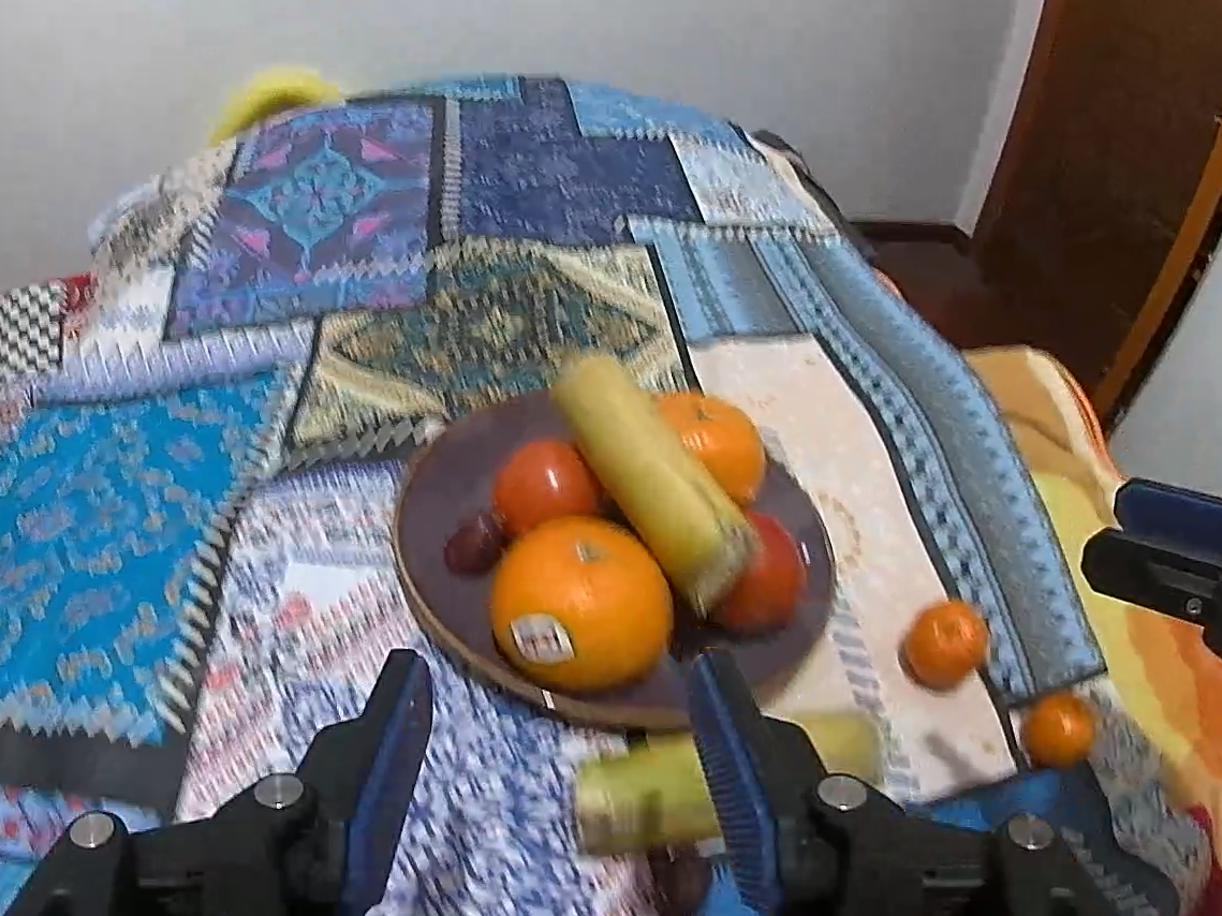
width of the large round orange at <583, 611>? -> 61 mm
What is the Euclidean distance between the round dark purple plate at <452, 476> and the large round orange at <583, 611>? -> 113 mm
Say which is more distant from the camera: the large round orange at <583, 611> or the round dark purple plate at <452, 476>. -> the round dark purple plate
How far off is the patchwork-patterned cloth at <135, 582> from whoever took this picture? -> 252 mm
